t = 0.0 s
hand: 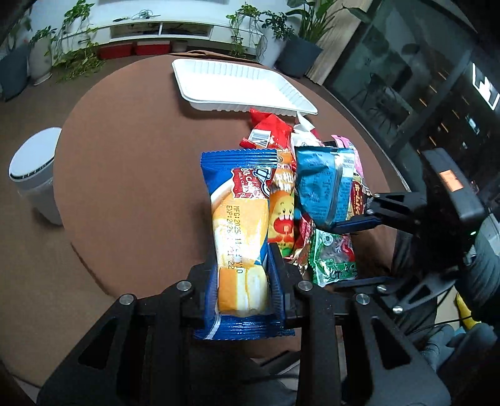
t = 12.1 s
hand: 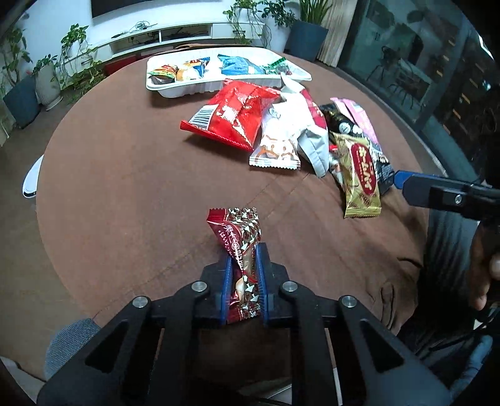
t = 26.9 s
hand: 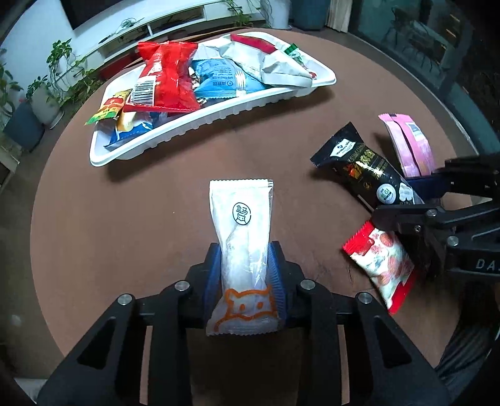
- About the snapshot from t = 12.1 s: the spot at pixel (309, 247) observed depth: 0.154 metres
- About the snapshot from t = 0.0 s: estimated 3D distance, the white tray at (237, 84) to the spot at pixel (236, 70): 0.052 metres
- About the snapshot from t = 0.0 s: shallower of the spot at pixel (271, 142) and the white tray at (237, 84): the spot at pixel (271, 142)
